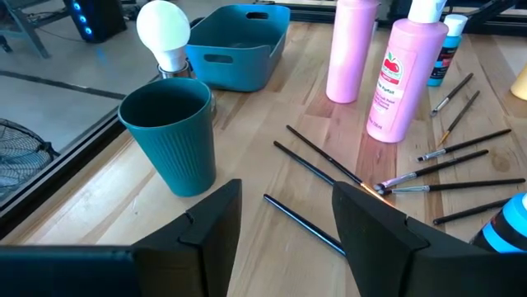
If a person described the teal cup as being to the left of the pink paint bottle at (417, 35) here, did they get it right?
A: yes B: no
A
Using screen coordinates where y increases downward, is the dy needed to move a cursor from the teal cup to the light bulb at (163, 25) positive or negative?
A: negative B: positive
A
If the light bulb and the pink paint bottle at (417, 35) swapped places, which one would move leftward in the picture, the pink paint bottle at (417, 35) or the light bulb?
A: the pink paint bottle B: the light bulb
A
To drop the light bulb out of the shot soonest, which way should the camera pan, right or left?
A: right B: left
A
